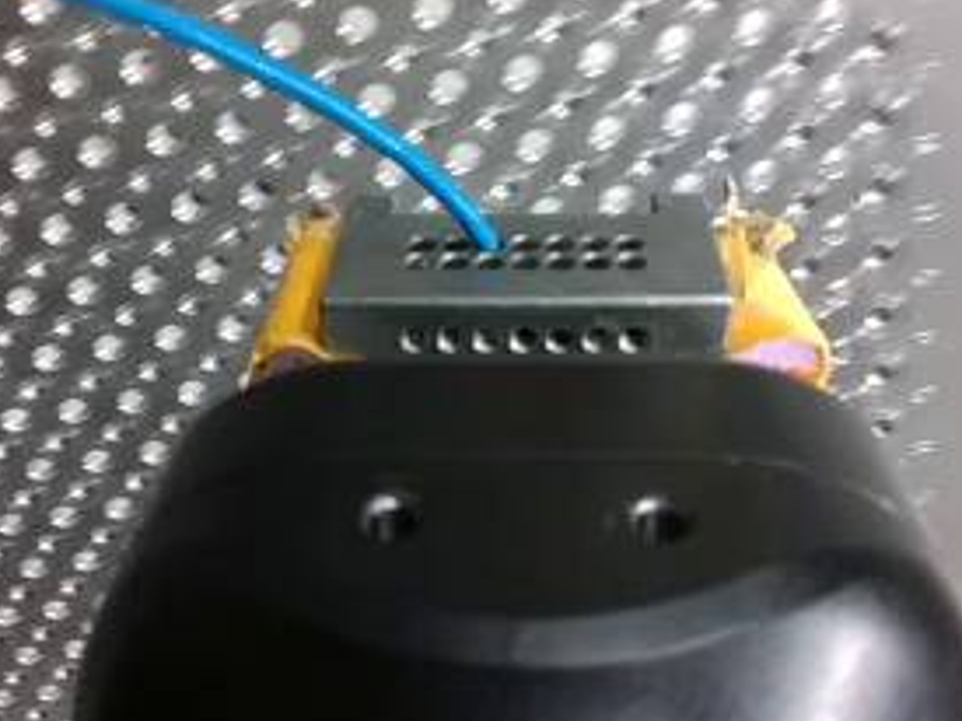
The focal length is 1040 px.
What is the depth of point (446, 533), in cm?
7.4
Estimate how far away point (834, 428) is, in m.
0.085
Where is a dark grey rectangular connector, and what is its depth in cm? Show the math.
Pixel: (599, 285)
Endpoints: (330, 276), (725, 276)
Size in pixels = 725 - 330 = 395 px
True size ~ 4.7 cm
Depth = focal length * true size / size in pixels = 1040 * 4.7 / 395 = 12.4 cm
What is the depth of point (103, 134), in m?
0.292
